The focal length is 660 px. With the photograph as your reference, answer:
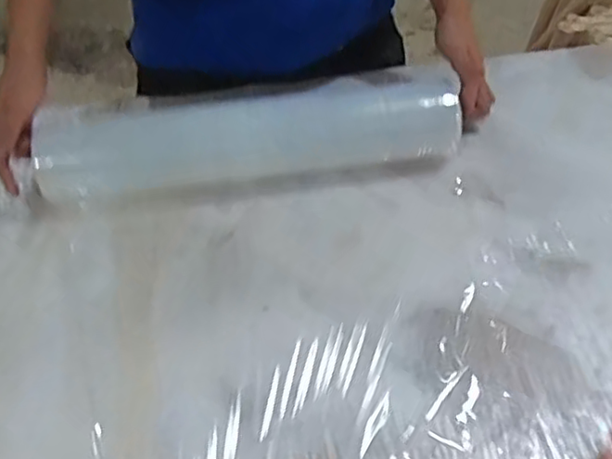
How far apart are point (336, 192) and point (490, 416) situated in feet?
1.035

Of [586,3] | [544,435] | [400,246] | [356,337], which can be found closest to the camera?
[544,435]

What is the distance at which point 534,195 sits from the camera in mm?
771

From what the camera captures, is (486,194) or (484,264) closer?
(484,264)

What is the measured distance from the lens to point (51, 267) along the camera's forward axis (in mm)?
731

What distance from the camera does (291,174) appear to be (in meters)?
0.804

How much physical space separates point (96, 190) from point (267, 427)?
0.344 meters

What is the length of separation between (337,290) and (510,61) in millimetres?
488

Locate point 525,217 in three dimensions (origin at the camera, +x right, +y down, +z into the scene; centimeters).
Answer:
(25.2, -1.4, 75.7)

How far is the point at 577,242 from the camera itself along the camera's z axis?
72.1 centimetres

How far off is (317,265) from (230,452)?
229 mm

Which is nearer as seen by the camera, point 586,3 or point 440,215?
point 440,215

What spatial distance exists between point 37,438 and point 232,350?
0.650 feet

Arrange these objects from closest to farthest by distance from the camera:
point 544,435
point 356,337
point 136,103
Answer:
point 544,435
point 356,337
point 136,103

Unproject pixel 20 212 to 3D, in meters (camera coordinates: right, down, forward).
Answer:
(-0.341, -0.020, 0.788)

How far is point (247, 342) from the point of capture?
0.671 m

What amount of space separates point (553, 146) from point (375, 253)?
0.903 ft

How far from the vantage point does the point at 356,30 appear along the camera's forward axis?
89.2 cm

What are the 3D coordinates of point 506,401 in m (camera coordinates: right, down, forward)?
(0.189, 0.161, 0.619)

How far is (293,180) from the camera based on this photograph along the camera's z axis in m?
0.805

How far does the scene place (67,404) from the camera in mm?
637

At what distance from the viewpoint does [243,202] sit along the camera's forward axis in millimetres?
788

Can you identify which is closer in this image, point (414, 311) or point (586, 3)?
point (414, 311)
